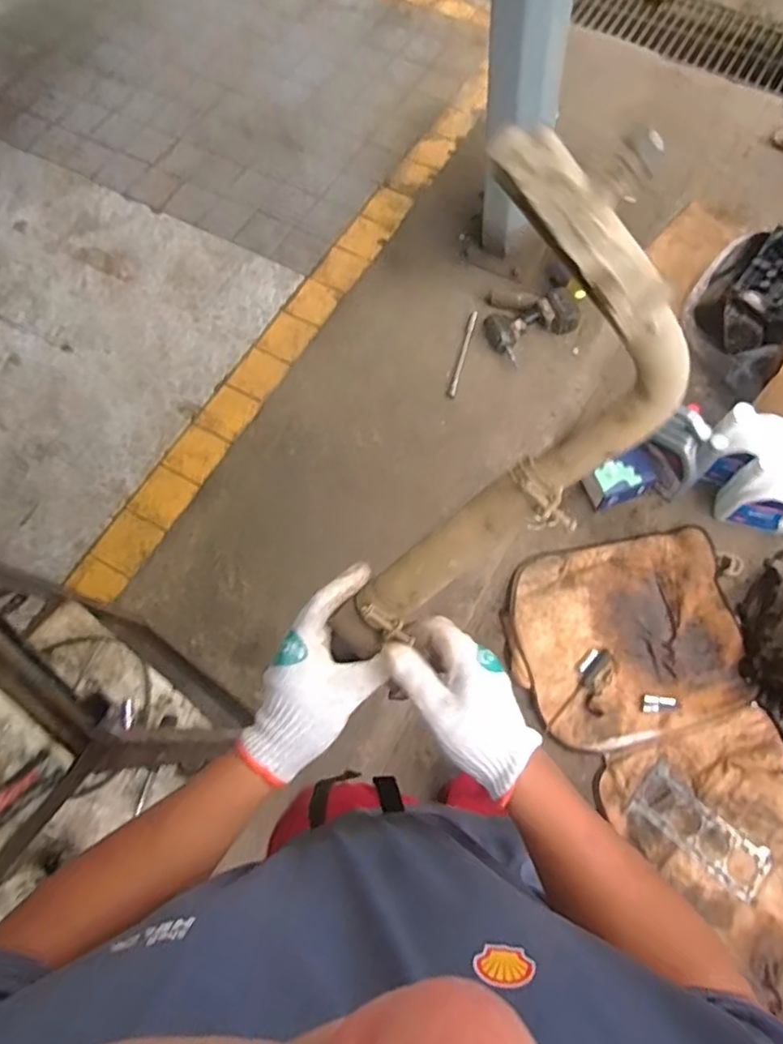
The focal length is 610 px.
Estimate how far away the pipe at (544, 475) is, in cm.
41.1
